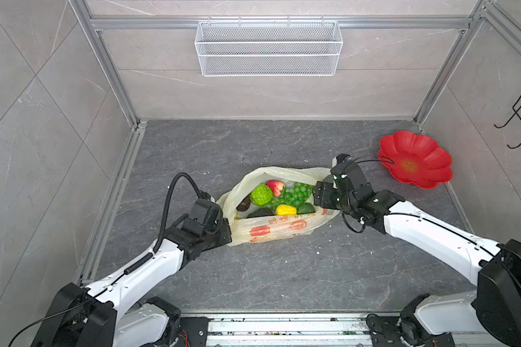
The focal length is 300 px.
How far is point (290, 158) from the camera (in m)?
1.109
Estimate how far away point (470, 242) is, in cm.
47.7
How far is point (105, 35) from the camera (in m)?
0.984
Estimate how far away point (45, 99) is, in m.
0.770
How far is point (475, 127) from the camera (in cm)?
97.3
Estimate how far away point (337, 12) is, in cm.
93.0
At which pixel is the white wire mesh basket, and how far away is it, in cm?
(232, 52), 90.1 cm
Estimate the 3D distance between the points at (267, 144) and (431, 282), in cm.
67.3
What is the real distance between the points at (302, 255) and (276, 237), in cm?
9.2
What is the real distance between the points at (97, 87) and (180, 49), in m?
0.308
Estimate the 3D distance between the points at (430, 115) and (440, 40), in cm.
33.6
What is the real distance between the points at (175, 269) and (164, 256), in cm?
4.6
